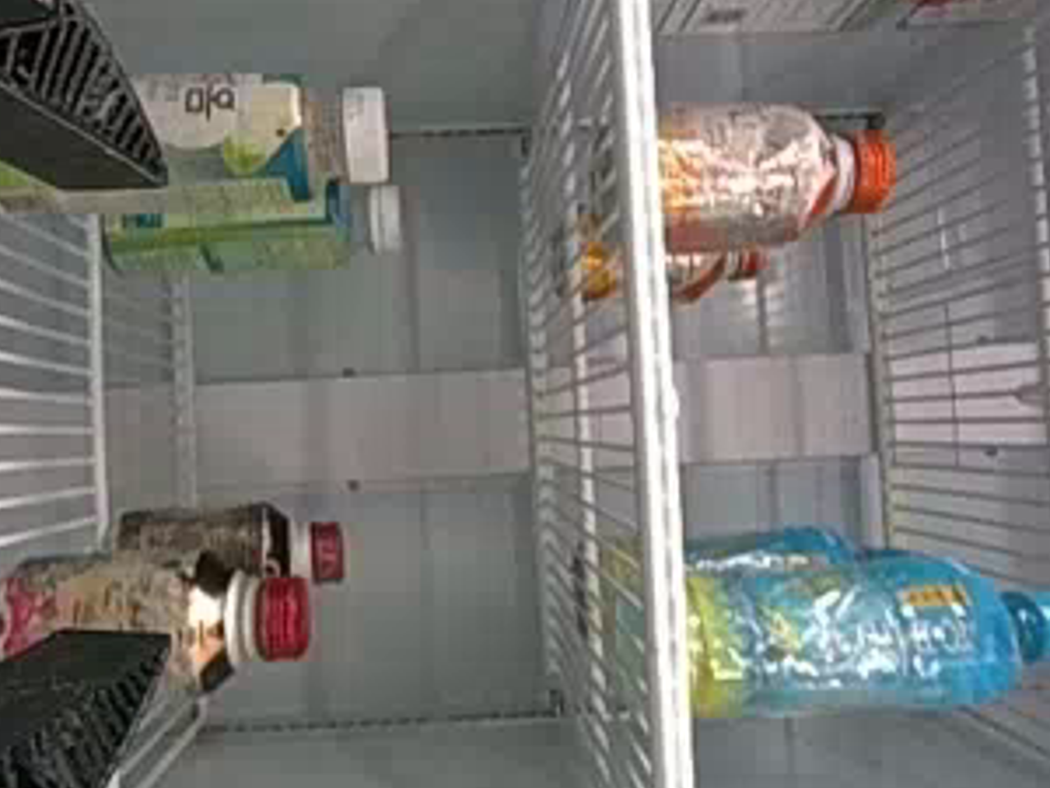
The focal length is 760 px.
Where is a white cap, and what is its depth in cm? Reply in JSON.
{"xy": [365, 103], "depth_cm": 32.3}
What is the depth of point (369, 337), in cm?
63.7
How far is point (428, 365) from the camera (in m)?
0.638
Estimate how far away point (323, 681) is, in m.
0.619
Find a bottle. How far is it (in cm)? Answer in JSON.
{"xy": [761, 173], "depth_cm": 33.4}
